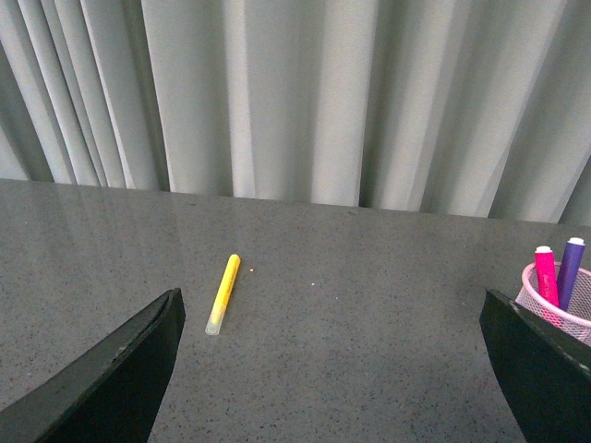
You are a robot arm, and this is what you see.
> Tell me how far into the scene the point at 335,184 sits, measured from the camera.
As far as I can tell, the point at 335,184 is 650 mm from the camera.
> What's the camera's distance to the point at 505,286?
As far as I can tell, the point at 505,286 is 499 mm from the camera.
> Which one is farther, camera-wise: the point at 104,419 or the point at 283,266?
Between the point at 104,419 and the point at 283,266, the one lying at greater depth is the point at 283,266.
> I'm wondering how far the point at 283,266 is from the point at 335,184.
From the point at 335,184 to the point at 283,266 it is 207 mm.
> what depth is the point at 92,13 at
The point at 92,13 has a depth from the camera of 521 mm.
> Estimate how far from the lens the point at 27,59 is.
The depth of the point at 27,59 is 576 mm.
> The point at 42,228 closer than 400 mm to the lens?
No.
